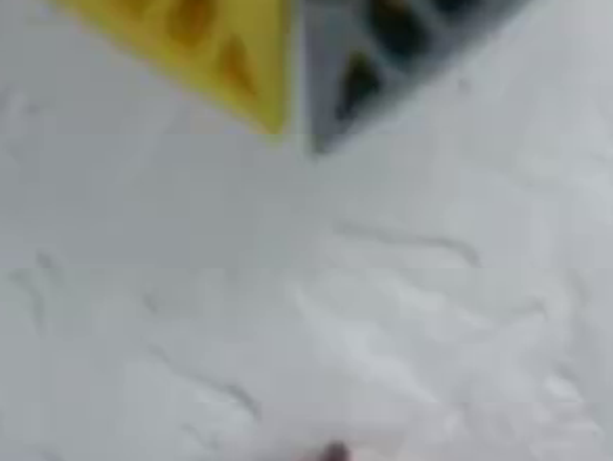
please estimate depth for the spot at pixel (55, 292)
15.5cm
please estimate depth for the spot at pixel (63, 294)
15.5cm
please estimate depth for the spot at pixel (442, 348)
15.2cm
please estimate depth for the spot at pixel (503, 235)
15.5cm
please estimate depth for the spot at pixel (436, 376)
15.2cm
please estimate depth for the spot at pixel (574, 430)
14.8cm
